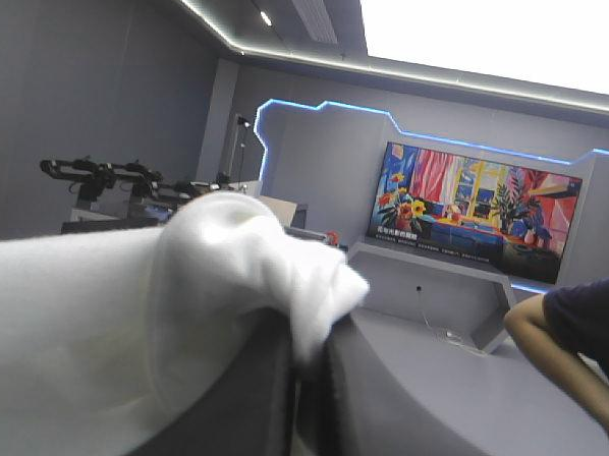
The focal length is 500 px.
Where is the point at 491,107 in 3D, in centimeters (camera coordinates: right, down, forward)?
(138.8, -89.8, 373.2)

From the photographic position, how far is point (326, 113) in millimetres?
3970

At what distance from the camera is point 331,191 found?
3928 millimetres

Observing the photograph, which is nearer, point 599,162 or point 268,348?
point 268,348

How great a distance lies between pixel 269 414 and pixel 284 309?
3.5cm

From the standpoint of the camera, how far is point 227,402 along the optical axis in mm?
78

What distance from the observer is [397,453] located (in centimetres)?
6.5

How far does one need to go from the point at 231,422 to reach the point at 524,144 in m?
4.012

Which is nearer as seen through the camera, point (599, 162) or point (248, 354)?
point (248, 354)

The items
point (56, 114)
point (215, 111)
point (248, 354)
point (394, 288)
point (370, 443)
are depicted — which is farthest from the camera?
point (215, 111)

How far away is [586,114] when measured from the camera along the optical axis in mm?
3549

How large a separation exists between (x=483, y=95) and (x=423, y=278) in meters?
1.438

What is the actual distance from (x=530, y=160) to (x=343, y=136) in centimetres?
137.0

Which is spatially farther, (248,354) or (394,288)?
(394,288)

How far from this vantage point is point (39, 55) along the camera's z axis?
2.622 meters

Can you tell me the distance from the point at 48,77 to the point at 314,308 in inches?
121.00

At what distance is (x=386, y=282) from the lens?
11.311 ft

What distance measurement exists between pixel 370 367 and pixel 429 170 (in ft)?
12.625

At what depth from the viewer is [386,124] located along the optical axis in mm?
3861

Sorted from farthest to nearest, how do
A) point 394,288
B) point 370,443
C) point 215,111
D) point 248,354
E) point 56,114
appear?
point 215,111 > point 394,288 > point 56,114 > point 248,354 > point 370,443

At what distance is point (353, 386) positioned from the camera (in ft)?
0.272

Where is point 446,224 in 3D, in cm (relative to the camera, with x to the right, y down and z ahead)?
(105.8, -2.8, 376.8)

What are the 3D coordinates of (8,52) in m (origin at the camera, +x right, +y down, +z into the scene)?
(-1.456, -0.866, 2.450)
